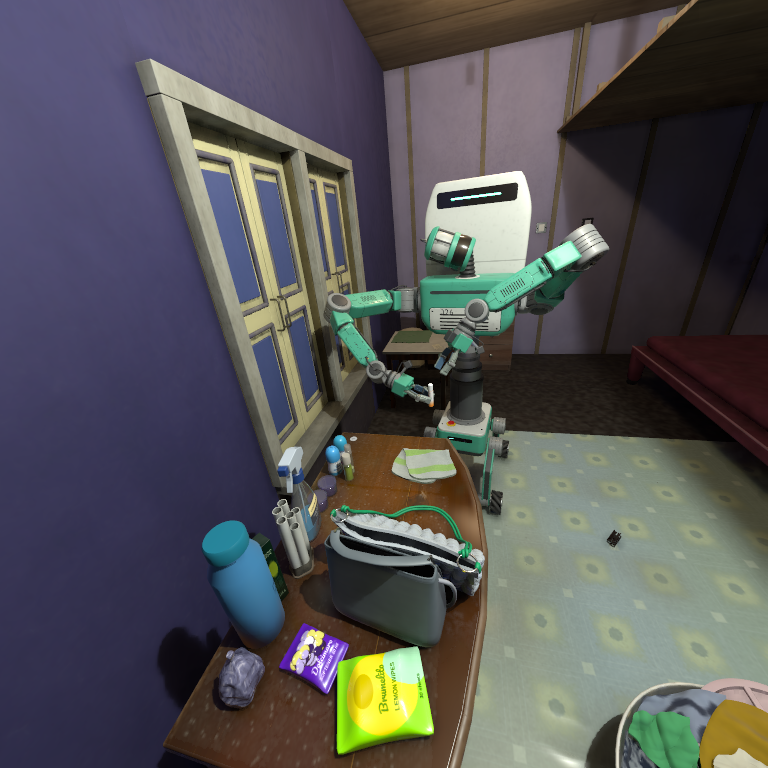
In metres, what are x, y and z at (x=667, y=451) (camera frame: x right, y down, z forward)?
(1.660, 0.395, 1.868)

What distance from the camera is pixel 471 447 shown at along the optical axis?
1569mm

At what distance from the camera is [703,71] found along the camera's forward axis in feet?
5.086

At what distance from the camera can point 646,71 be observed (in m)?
1.480

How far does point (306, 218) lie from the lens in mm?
1343

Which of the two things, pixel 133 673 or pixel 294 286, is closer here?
pixel 133 673

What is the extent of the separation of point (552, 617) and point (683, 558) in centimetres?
64.6

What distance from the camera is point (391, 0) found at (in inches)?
70.00

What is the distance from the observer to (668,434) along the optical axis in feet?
6.569

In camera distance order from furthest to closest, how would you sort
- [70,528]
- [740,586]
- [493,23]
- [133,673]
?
[493,23] → [740,586] → [133,673] → [70,528]

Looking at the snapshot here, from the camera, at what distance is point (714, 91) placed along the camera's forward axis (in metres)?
1.872

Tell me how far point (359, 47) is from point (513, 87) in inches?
48.87

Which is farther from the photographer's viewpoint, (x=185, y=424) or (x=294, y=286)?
(x=294, y=286)

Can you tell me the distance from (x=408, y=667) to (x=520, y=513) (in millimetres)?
1251

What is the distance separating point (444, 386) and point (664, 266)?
7.349 feet

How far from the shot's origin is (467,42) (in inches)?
89.79

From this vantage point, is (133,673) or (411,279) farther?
(411,279)

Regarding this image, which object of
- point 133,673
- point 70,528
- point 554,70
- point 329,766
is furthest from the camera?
point 554,70

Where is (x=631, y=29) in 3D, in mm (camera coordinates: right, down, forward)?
(1701, -2436, 2192)

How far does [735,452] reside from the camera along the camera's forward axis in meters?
1.812

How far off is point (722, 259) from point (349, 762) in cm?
391.6

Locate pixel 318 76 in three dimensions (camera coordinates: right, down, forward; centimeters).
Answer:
(-30.3, -142.3, 147.6)

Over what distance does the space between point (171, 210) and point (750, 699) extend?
70.63 inches
